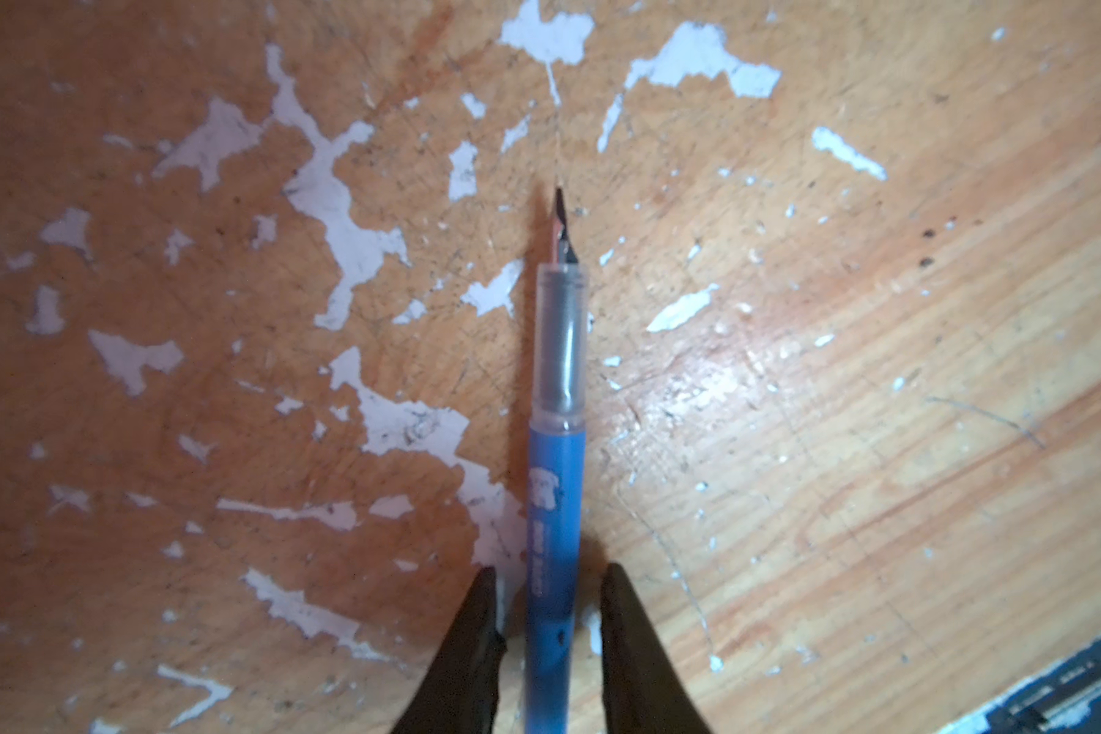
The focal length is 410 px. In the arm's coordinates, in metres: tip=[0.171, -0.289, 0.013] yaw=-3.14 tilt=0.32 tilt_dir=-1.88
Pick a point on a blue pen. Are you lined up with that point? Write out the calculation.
Blue pen: pixel (552, 484)
Going straight down, the gripper lands at: (539, 590)
Offset right in the picture ≈ 0.002 m
Offset up in the picture ≈ 0.028 m
Picture right, in the arm's axes = (cos(yaw), sin(yaw)) = (cos(-3.14), sin(-3.14)) = (-1.000, -0.002)
Picture up, in the arm's axes = (-sin(yaw), cos(yaw)) = (0.002, -1.000)
Move = offset right × picture right + offset up × picture up = 0.002 × (-1.000, -0.002) + 0.028 × (0.002, -1.000) = (-0.002, -0.028) m
Goal = tip + move = (0.171, -0.289) + (-0.002, -0.028) = (0.169, -0.317) m
Distance to move = √((-0.002)² + (-0.028)²) = 0.028 m
Lined up (within 0.02 m)? 0.028 ≥ 0.02, so no
